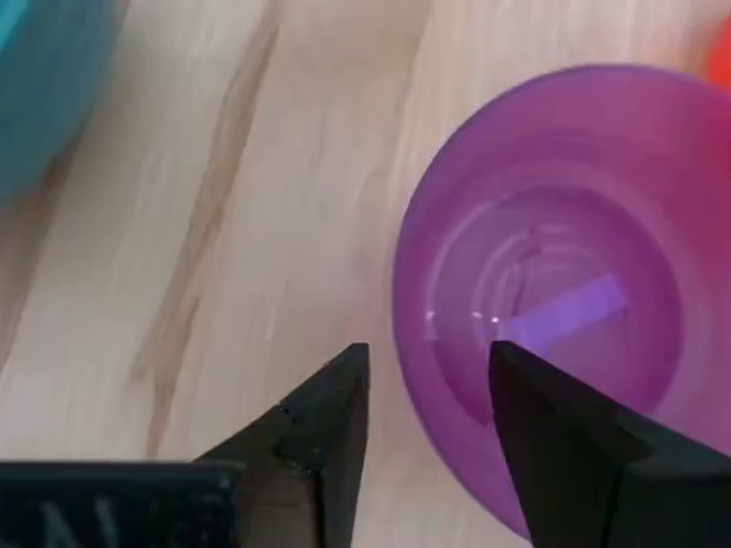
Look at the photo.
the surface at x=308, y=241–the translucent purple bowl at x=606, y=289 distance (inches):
3.5
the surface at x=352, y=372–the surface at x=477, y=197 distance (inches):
2.9
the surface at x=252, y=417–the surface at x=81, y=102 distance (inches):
3.5
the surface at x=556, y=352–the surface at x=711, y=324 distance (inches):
1.7
